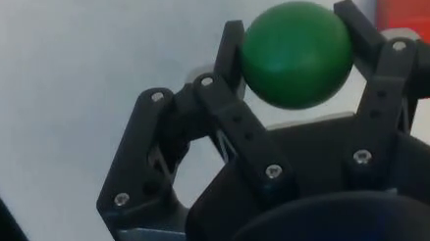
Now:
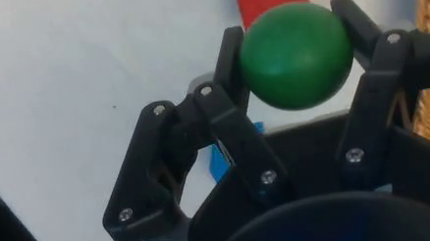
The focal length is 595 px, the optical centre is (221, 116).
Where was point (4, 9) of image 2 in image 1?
[69, 6]
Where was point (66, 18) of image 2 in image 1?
[144, 26]
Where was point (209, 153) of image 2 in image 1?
hidden
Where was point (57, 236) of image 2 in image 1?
out of view
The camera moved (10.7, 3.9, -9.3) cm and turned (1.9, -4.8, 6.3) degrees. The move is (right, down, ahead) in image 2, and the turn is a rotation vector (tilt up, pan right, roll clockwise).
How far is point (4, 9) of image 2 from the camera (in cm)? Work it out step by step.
Match in image 1: (69, 6)
Lens distortion: small
Without the rotation = (69, 6) rotated by (-1.9, 4.8, -6.3) degrees = (112, 42)
Shift in x = 112 - 4 = 108 px
Pixels from centre = 112 - 221 = -109 px
Depth = (focal length × move right - pixels from centre × move ahead) / shift = (595 × 10.7 - (-109) × (-9.3)) / 108 = (6366.5 - 1013.7) / 108 = 5352.8 / 108 = 49.6 cm
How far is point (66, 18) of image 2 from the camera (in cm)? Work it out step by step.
Match in image 1: (144, 26)
Lens distortion: small
Without the rotation = (144, 26) rotated by (-1.9, 4.8, -6.3) degrees = (186, 53)
Shift in x = 186 - 66 = 120 px
Pixels from centre = 186 - 221 = -35 px
Depth = (focal length × move right - pixels from centre × move ahead) / shift = (595 × 10.7 - (-35) × (-9.3)) / 120 = (6366.5 - 325.5) / 120 = 6041 / 120 = 50.3 cm
